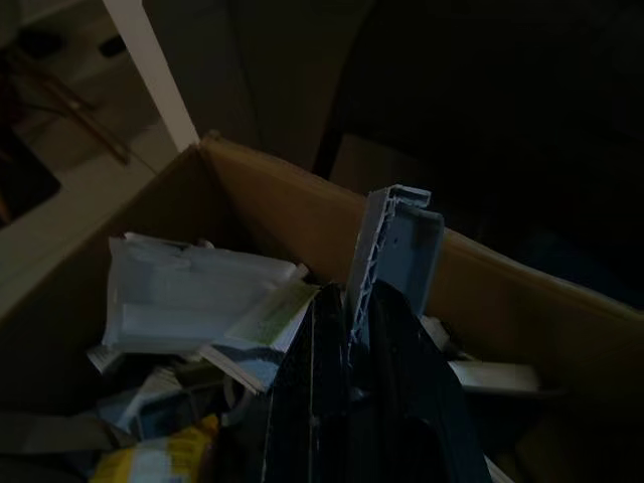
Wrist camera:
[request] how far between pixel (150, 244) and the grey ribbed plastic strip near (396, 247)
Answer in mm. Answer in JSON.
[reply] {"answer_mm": 244}
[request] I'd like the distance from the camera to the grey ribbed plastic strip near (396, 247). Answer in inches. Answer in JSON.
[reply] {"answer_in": 4}
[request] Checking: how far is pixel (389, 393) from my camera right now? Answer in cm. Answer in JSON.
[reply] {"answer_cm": 7}
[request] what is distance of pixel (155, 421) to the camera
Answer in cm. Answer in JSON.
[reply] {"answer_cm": 29}
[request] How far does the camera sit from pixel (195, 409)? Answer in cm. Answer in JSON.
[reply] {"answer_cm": 30}
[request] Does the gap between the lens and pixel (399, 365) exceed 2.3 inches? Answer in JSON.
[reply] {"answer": true}
